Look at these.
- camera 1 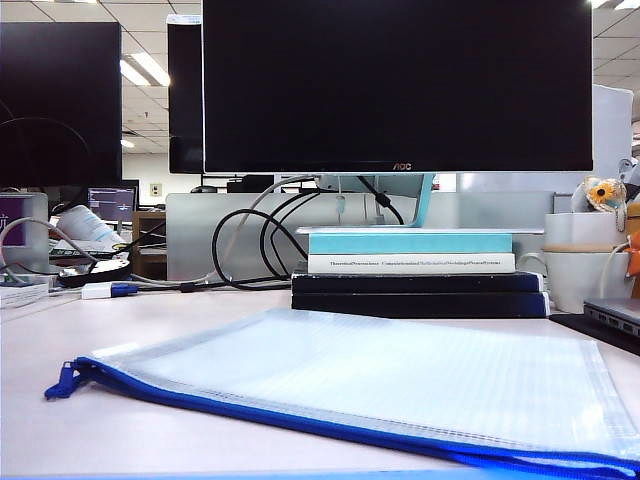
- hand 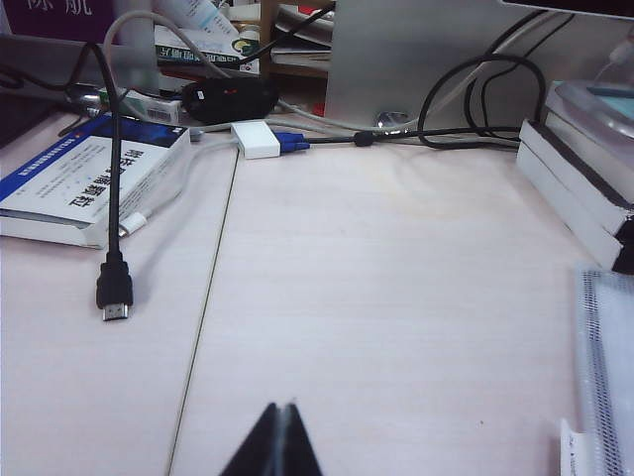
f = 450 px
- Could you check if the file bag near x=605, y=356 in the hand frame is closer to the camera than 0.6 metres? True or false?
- true
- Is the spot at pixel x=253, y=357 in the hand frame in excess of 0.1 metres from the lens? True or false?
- true
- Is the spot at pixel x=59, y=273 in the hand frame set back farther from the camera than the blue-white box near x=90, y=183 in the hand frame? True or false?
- false
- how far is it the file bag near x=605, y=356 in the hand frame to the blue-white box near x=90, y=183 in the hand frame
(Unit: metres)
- ~0.39 metres
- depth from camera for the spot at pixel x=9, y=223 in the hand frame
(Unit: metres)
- ~0.31 metres
